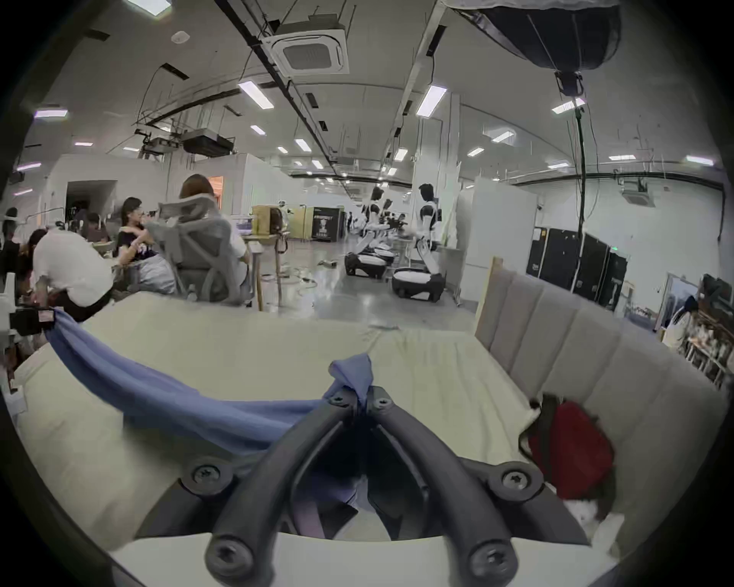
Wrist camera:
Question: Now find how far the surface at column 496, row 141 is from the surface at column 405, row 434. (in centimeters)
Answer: around 751.8 centimeters

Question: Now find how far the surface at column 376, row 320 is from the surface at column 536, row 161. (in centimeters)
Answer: around 740.7 centimeters

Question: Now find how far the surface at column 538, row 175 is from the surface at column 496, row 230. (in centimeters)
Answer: around 540.9 centimeters

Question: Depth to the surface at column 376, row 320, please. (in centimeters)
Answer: around 215.9 centimeters

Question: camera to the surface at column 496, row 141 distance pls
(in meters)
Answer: around 4.654 meters

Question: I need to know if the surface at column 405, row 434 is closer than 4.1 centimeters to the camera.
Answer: no

